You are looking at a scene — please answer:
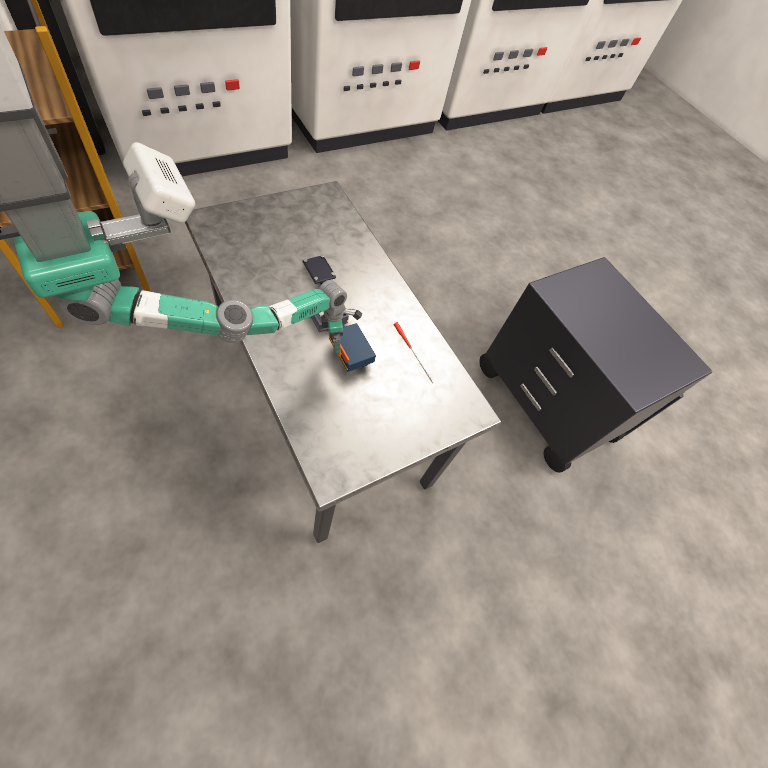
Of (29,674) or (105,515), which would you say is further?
(105,515)

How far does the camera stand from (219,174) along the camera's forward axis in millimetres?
3518

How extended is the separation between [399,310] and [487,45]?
305.9 cm

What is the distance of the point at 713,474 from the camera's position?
2.858 m

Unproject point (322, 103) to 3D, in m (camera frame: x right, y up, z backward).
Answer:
(-0.458, 2.091, -3.471)

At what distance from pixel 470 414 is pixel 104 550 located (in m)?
1.764

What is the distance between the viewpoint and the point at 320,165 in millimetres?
3761

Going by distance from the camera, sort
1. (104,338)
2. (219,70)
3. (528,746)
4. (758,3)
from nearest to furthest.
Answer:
(528,746), (104,338), (219,70), (758,3)

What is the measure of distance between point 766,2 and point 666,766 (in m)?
6.425

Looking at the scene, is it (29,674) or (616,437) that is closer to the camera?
(29,674)

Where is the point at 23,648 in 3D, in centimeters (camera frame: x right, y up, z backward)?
(-147.2, -108.0, -190.1)

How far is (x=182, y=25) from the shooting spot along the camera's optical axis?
2.647 m

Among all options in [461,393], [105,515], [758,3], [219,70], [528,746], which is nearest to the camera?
[461,393]

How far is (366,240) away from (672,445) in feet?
7.501

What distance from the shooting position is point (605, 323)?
2.269m

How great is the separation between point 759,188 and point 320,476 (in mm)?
5526

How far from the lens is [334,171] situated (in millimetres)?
3750

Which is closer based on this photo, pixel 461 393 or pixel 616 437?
pixel 461 393

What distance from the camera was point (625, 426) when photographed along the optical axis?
2360mm

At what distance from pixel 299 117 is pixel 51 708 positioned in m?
4.013

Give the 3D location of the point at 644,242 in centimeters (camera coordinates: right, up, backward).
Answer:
(219.5, 119.2, -392.4)

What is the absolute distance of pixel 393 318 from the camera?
1.985m

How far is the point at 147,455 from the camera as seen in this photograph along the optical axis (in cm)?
237.3
